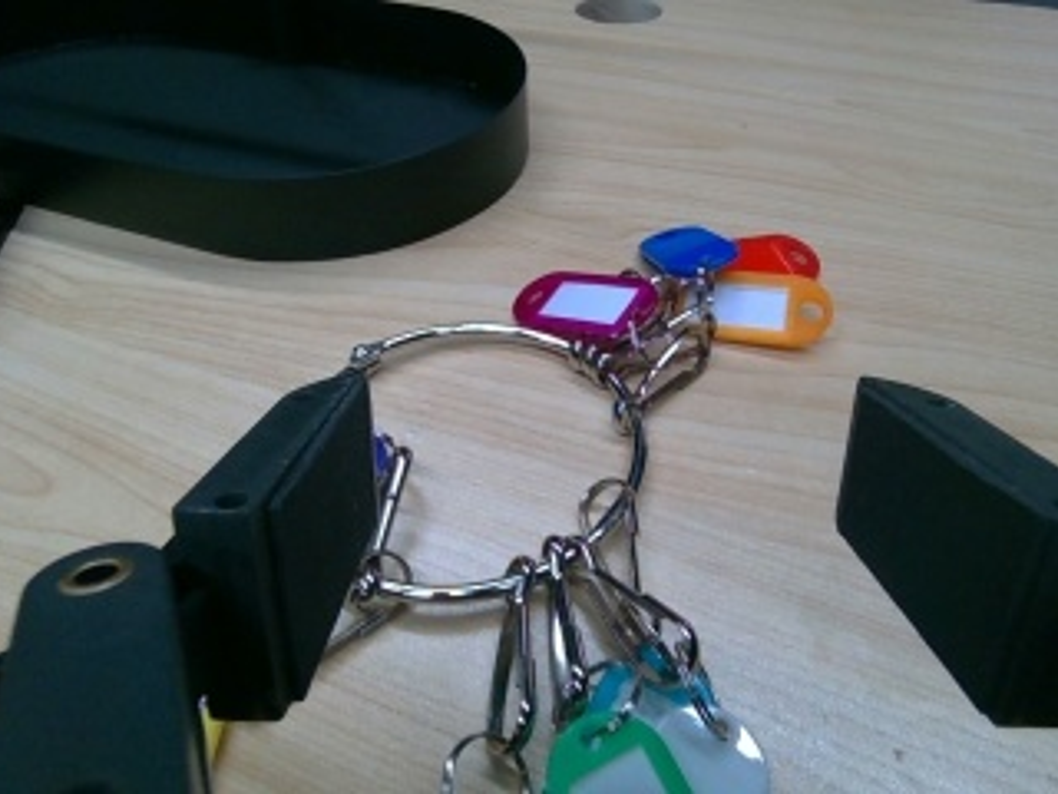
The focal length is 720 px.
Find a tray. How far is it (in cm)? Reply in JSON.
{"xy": [279, 130], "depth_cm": 30.1}
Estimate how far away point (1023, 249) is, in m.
0.238
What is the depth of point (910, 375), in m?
0.196
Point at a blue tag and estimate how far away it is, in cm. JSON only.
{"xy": [686, 249], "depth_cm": 21.6}
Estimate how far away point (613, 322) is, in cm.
18.9
